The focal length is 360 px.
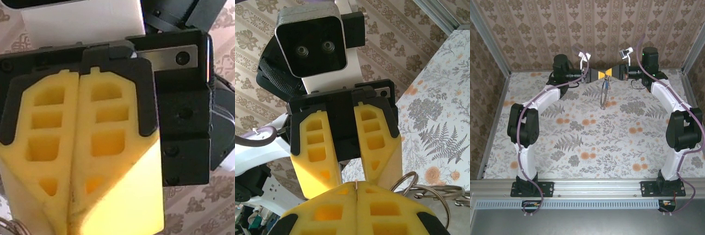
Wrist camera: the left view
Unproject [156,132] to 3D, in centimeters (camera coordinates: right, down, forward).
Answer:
(1.1, 0.5, 10.5)

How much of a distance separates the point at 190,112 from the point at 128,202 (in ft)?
0.245

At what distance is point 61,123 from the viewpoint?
0.116m

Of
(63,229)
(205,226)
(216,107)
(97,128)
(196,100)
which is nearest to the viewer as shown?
(63,229)

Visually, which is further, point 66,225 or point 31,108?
point 31,108

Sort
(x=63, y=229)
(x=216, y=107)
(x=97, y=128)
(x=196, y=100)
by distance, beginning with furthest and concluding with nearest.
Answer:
(x=216, y=107) → (x=196, y=100) → (x=97, y=128) → (x=63, y=229)

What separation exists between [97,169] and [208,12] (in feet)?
0.549

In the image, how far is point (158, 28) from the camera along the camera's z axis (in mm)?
218

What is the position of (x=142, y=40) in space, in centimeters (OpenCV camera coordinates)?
(1.0, -3.2, 15.9)

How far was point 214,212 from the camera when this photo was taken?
32.16 inches

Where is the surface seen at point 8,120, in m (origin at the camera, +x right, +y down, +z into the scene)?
(-0.036, 0.001, 0.116)

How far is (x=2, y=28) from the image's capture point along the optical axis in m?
0.614

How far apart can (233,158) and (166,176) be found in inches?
5.46

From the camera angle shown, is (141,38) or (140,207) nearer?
(140,207)

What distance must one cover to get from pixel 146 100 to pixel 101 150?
2.2cm

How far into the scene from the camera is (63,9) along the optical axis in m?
0.149

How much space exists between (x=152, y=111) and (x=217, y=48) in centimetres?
60.5

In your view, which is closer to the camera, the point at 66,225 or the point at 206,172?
the point at 66,225

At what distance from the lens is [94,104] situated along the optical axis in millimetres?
117

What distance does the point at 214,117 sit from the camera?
9.47 inches

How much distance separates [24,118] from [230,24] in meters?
0.617

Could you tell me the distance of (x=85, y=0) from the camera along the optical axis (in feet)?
0.460

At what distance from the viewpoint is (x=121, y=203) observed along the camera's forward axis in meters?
0.095
